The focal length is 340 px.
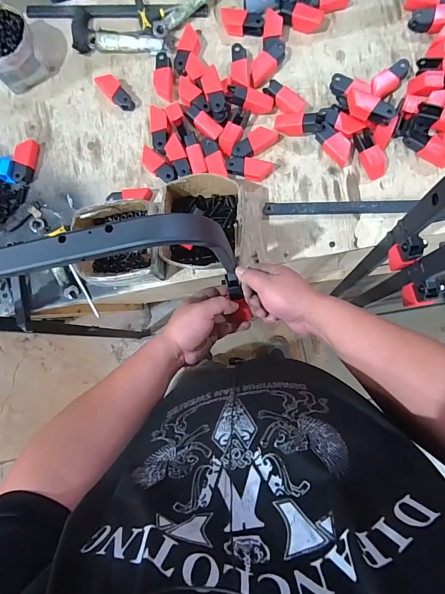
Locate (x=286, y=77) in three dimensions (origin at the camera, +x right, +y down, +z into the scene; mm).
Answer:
(124, -427, 672)

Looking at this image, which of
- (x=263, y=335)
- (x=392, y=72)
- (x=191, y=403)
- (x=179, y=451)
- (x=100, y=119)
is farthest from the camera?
(x=263, y=335)

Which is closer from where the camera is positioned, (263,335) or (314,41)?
(314,41)

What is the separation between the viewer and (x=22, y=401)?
5.108ft

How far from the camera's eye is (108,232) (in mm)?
347

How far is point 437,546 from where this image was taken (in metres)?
0.192

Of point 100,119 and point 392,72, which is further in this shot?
point 100,119

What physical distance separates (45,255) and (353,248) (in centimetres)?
50.9

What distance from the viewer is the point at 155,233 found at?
1.212ft

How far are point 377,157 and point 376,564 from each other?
61.2 centimetres

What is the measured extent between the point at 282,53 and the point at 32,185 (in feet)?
1.853

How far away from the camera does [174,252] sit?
2.175ft

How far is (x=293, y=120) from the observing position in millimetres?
639

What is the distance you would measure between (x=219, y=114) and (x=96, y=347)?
3.870ft

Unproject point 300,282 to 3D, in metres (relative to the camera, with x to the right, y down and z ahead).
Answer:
(0.100, -0.019, 0.446)

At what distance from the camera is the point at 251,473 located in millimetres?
267

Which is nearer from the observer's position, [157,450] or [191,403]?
[157,450]

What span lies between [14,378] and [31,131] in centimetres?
122.7

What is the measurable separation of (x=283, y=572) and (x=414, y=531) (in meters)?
0.082

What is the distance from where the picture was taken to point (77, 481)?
1.111ft

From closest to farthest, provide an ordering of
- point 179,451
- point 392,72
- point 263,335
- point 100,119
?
point 179,451, point 392,72, point 100,119, point 263,335

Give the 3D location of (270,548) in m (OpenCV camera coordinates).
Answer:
(0.031, 0.164, 0.225)

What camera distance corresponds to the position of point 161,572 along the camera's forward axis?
0.194 meters
